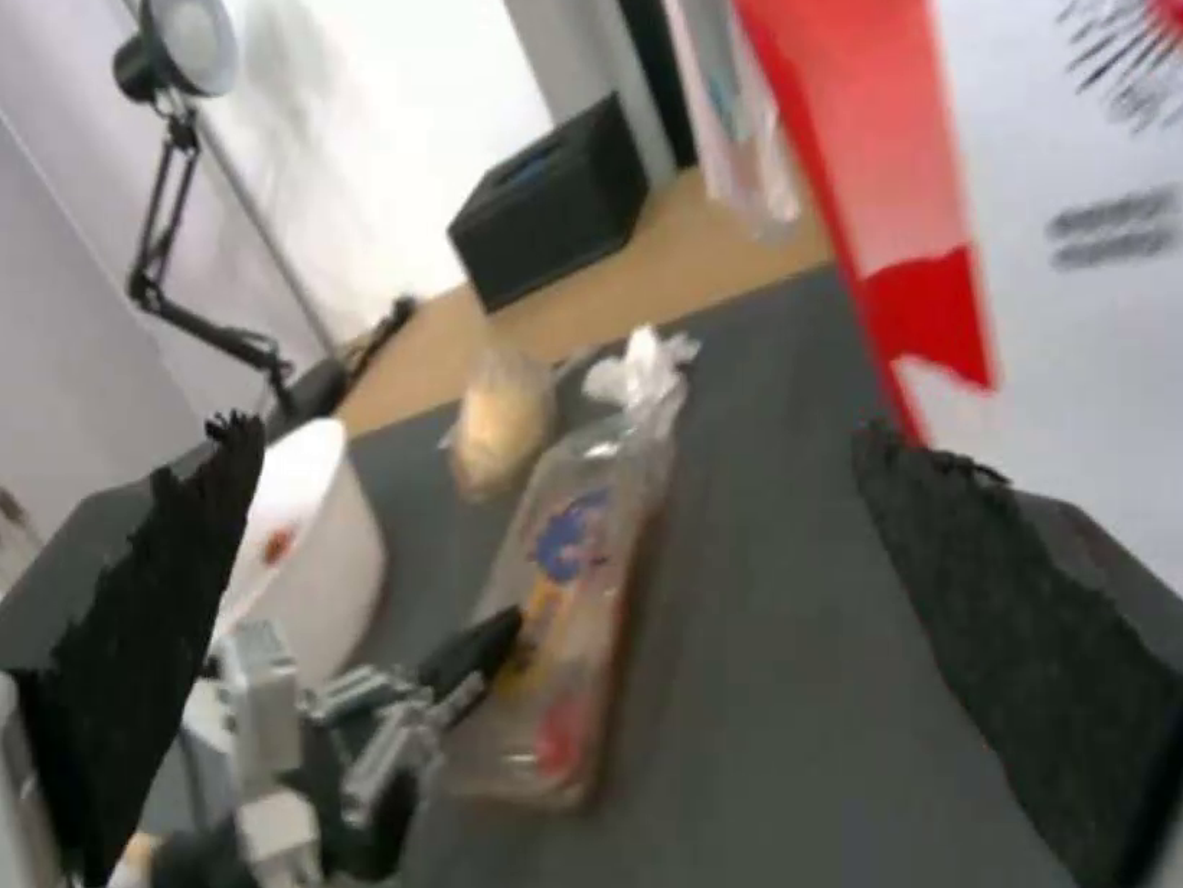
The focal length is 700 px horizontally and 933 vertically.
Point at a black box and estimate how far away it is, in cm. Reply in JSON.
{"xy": [561, 205], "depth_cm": 76.4}
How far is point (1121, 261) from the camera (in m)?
0.149
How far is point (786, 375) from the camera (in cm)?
46.9
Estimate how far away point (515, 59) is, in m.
0.840
